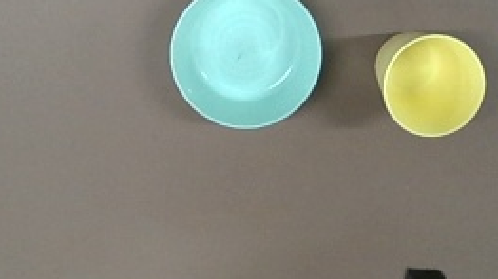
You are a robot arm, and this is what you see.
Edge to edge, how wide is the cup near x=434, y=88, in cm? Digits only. 8.2
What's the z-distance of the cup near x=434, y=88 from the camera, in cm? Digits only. 58.0
